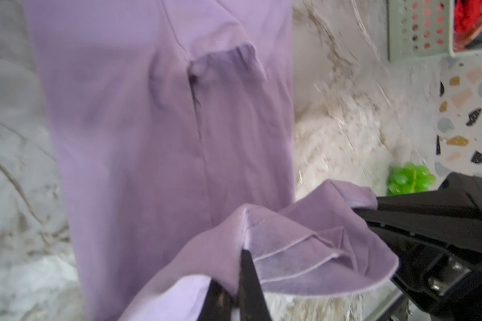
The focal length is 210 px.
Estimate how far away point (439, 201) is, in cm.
13.4
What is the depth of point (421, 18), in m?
0.315
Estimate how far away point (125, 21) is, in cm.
16.0
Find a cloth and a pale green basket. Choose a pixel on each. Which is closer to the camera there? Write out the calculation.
Cloth: pixel (160, 32), depth ~ 17.3 cm
Pale green basket: pixel (419, 9), depth ~ 31.4 cm
Depths: 17.3 < 31.4
Closer: cloth
